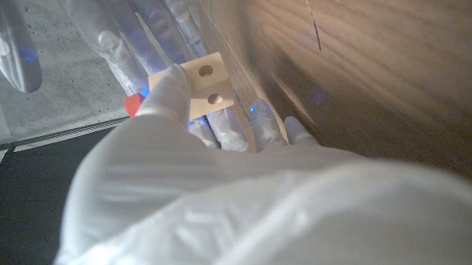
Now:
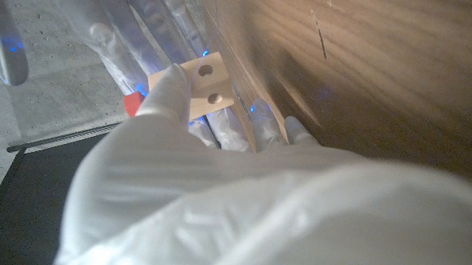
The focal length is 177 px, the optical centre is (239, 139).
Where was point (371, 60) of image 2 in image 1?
[365, 50]
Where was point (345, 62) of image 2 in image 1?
[340, 53]
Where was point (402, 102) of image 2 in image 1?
[396, 91]
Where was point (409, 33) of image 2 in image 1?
[403, 21]
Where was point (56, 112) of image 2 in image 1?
[47, 109]
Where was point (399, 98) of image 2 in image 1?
[392, 87]
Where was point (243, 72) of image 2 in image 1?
[238, 68]
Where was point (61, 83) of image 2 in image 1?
[52, 80]
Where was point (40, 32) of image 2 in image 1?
[29, 26]
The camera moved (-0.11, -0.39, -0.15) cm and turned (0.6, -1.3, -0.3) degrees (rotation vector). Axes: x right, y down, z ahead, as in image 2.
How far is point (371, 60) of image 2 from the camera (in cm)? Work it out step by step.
Match in image 1: (365, 50)
Lens distortion: small, but non-square pixels can throw off triangulation
Estimated depth ≈ 10.3 cm
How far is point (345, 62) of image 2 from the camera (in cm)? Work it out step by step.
Match in image 1: (340, 53)
Lens distortion: small, but non-square pixels can throw off triangulation
Estimated depth ≈ 12.0 cm
